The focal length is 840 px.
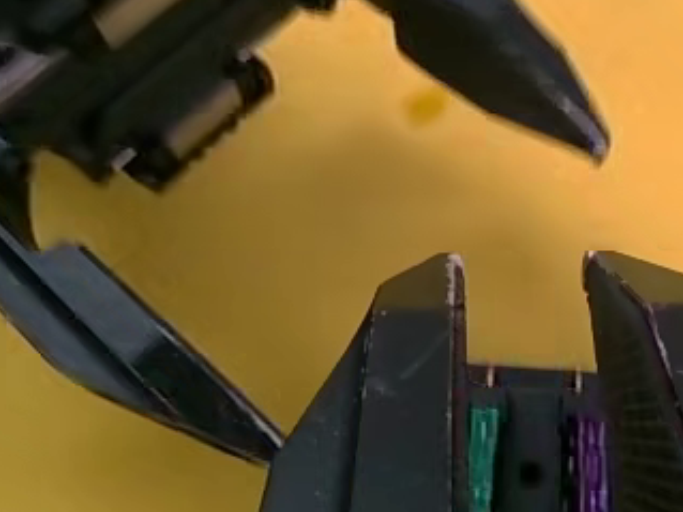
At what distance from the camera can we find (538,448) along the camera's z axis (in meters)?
0.161

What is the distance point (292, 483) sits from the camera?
0.069 meters

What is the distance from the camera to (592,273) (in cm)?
10.0

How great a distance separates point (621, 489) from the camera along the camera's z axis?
8.1 cm

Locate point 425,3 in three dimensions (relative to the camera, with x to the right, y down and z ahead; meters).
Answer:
(0.017, -0.050, 0.165)

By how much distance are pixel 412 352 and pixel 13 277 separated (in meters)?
0.093

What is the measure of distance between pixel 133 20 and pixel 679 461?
0.130 m

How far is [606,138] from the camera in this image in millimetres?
158

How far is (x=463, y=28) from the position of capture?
6.37 inches

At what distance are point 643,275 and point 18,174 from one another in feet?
0.387

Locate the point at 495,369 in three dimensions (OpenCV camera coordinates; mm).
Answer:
(33, 24, 180)

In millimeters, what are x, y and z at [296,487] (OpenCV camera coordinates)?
(-3, 18, 68)

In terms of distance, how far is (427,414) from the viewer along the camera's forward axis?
69mm

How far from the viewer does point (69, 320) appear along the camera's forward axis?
0.470 ft

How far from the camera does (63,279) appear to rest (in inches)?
5.71
